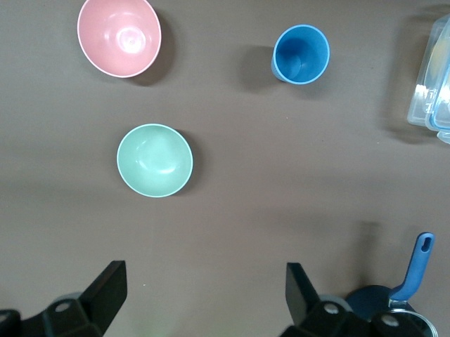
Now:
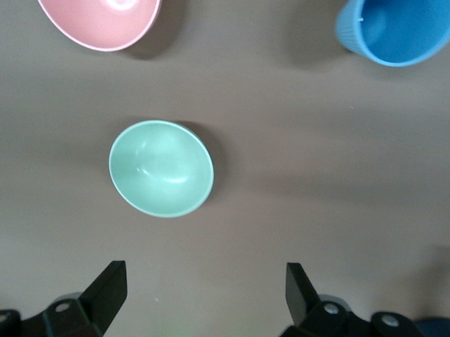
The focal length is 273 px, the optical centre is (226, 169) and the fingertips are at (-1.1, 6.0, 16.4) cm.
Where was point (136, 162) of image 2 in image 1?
[136, 156]
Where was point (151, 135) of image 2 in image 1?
[149, 135]
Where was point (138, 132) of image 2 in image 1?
[140, 132]
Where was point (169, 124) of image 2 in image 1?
[162, 126]
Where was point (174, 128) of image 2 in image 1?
[166, 129]
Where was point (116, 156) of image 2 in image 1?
[123, 149]
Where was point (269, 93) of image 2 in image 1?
[231, 109]
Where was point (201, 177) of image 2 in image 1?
[184, 167]
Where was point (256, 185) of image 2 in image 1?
[225, 176]
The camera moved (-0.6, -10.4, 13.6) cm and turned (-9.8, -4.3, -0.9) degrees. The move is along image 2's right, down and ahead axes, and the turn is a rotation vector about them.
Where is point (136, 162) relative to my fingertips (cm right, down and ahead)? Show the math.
Match in image 1: (136, 156)
Lens distortion: small
Without the rotation = (136, 156) rotated by (9.8, 4.3, 0.9) degrees = (157, 108)
Parallax in y = 108 - 162 = -54 px
Pixels from centre = 108 - 169 = -61 px
Depth = (focal length * move down - pixels from centre * move ahead) / parallax = (273 * (-10.4) - (-61) * 13.6) / (-54) = (-2839.2 - (-829.6)) / (-54) = -2009.6 / (-54) = 37.2 cm
Right of the camera = (x - centre x) * depth / focal length = (136 - 226) * 37.2 / 273 = -12.3 cm
Down from the camera = (y - centre y) * depth / focal length = (162 - 169) * 37.2 / 273 = -1.0 cm
From the fingertips = (right, down, depth) - fingertips = (-12.3, -1.0, 37.2) - (-1.1, 6.0, 16.4) = (-11.2, -7.0, 20.8) cm
Between the fingers? no
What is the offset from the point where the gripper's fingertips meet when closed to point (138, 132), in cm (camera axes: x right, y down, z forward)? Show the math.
Match in image 1: (140, 132)
Lens distortion: small
Without the rotation = (140, 132) rotated by (9.8, 4.3, 0.9) degrees = (160, 83)
Parallax in y = 83 - 132 = -49 px
Pixels from centre = 83 - 169 = -86 px
Depth = (focal length * move down - pixels from centre * move ahead) / parallax = (273 * (-10.4) - (-86) * 13.6) / (-49) = (-2839.2 - (-1169.6)) / (-49) = -1669.6 / (-49) = 34.1 cm
Right of the camera = (x - centre x) * depth / focal length = (138 - 226) * 34.1 / 273 = -11.0 cm
Down from the camera = (y - centre y) * depth / focal length = (132 - 169) * 34.1 / 273 = -4.6 cm
From the fingertips = (right, down, depth) - fingertips = (-11.0, -4.6, 34.1) - (-1.1, 6.0, 16.4) = (-9.9, -10.6, 17.7) cm
Between the fingers? no
